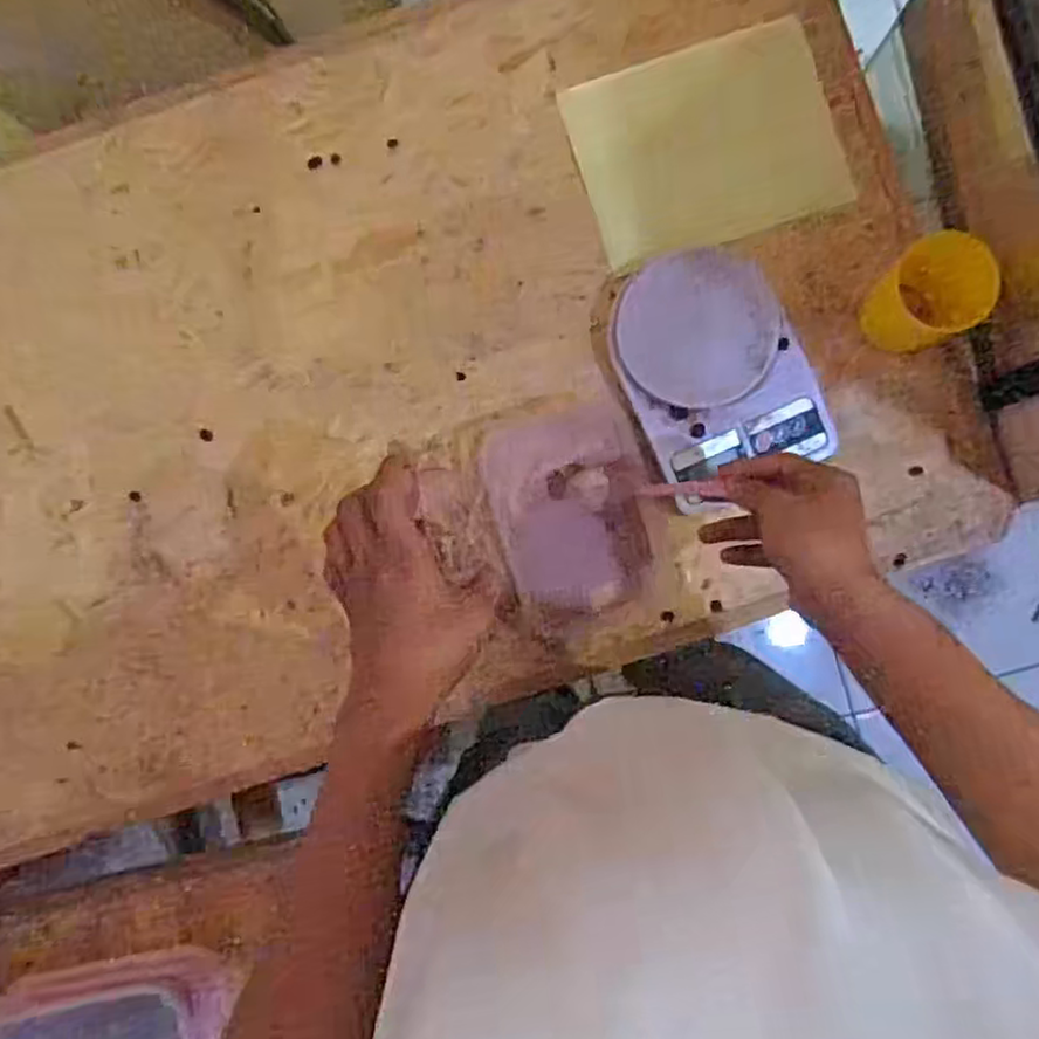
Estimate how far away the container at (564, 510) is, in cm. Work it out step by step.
Edge pixels: (546, 413), (602, 610)
Physical size ≈ 16.5 cm
Size in pixels = sqrt((602 - 546)^2 + (610 - 413)^2) = 205 px
Focal length ≈ 830 px
Distance = focal length * physical size / size in pixels = 830 * 16.5 / 205 = 66.8 cm
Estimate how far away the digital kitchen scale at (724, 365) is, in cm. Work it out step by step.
Edge pixels: (670, 254), (749, 459)
Physical size ≈ 17.8 cm
Size in pixels = sqrt((749 - 670)^2 + (459 - 254)^2) = 220 px
Distance = focal length * physical size / size in pixels = 830 * 17.8 / 220 = 67.2 cm
